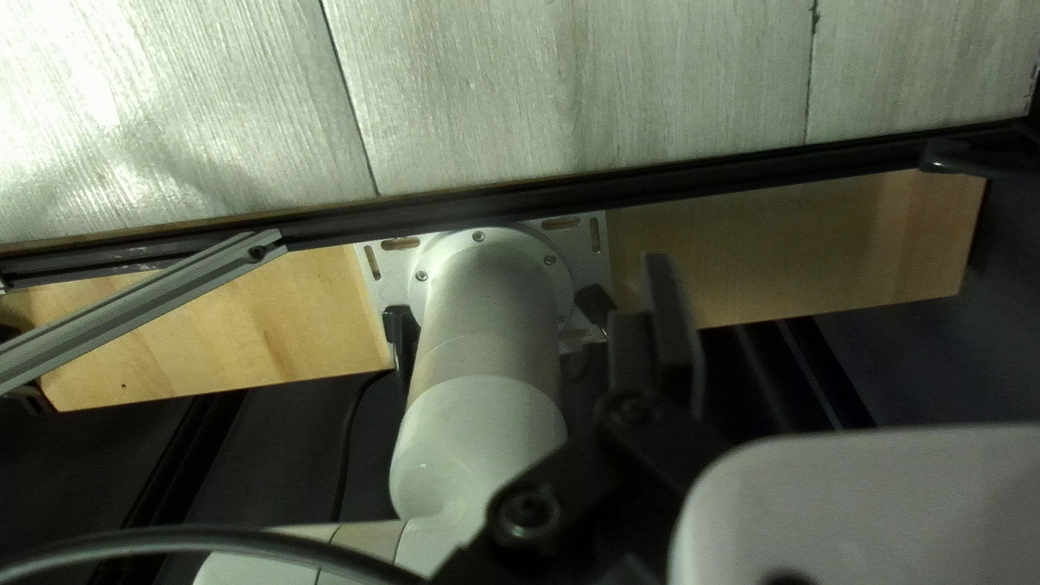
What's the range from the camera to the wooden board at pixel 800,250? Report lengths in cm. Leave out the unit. 54.0
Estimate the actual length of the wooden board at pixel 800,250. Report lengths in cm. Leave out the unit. 28.7
